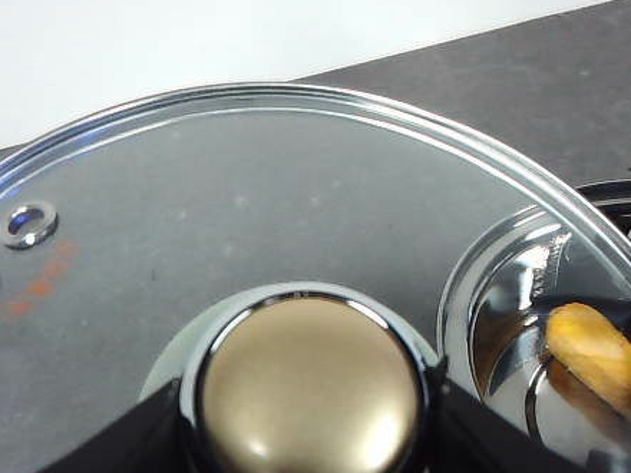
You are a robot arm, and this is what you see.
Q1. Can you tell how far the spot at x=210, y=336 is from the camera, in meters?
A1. Its depth is about 0.111m.

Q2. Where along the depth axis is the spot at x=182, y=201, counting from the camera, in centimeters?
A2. It's about 19.0cm away.

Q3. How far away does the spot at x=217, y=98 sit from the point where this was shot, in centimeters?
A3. It's roughly 19.8cm from the lens.

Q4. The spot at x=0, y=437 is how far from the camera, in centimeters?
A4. It's 16.3cm away.

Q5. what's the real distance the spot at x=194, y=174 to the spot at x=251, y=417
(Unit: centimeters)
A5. They're about 10.7cm apart.

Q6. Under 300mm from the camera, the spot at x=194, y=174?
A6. Yes

